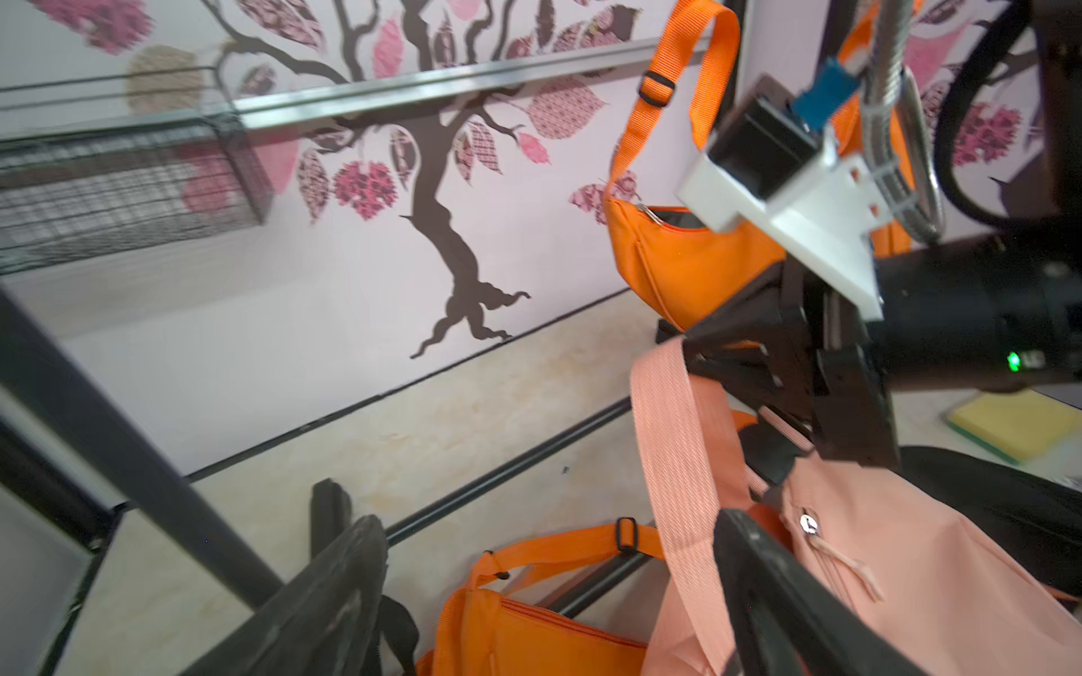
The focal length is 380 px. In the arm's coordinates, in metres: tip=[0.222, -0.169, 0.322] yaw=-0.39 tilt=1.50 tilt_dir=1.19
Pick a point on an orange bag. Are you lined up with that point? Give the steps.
Orange bag: pixel (527, 638)
Going straight down, the gripper lands: below the picture
Error right in the picture ≈ -0.049 m
Error up in the picture ≈ 0.083 m
Picture right, in the arm's axes = (cos(yaw), sin(yaw)) = (cos(-0.39), sin(-0.39)) = (0.925, -0.380)
Picture up, in the arm's axes = (-sin(yaw), cos(yaw)) = (0.380, 0.925)
Move = error right × picture right + error up × picture up = -0.049 × (0.925, -0.380) + 0.083 × (0.380, 0.925) = (-0.014, 0.095) m
Goal = tip + move = (0.222, -0.169) + (-0.014, 0.095) = (0.208, -0.074) m
Distance to move = √((-0.014)² + 0.095²) = 0.096 m
Lined up (within 0.02 m)? 0.096 ≥ 0.02, so no
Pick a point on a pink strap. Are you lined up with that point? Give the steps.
Pink strap: pixel (681, 467)
Going straight down, the gripper lands: below the picture
Error right in the picture ≈ 0.065 m
Error up in the picture ≈ 0.088 m
Picture right, in the arm's axes = (cos(yaw), sin(yaw)) = (cos(-0.39), sin(-0.39)) = (0.925, -0.380)
Picture up, in the arm's axes = (-sin(yaw), cos(yaw)) = (0.380, 0.925)
Move = error right × picture right + error up × picture up = 0.065 × (0.925, -0.380) + 0.088 × (0.380, 0.925) = (0.094, 0.057) m
Goal = tip + move = (0.222, -0.169) + (0.094, 0.057) = (0.316, -0.112) m
Distance to move = √(0.094² + 0.057²) = 0.110 m
Lined up (within 0.02 m)? 0.110 ≥ 0.02, so no
